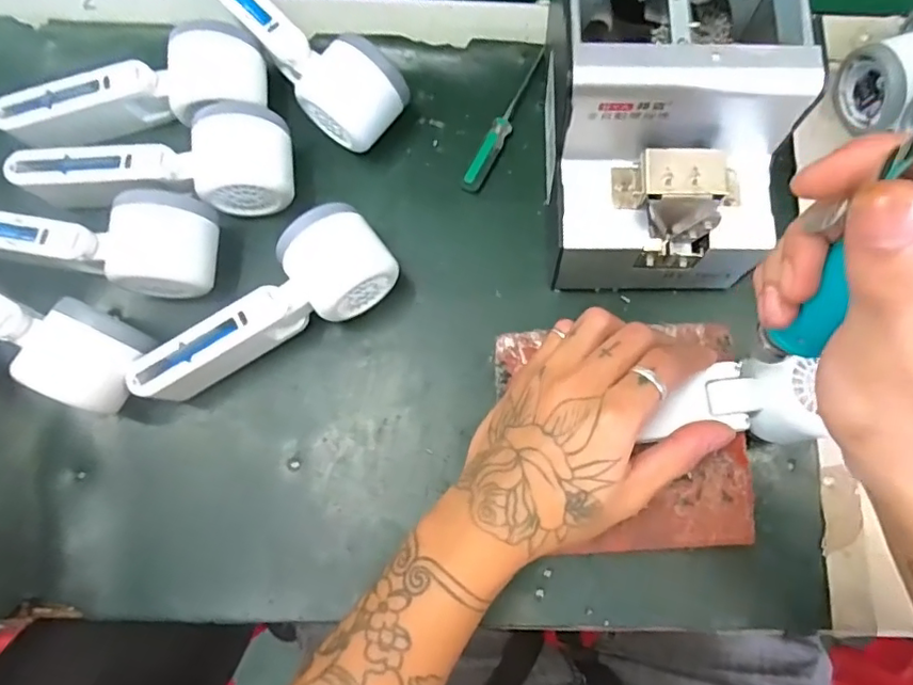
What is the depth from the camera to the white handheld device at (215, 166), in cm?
39.2
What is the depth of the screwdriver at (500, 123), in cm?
43.0
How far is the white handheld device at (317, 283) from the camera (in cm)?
37.3
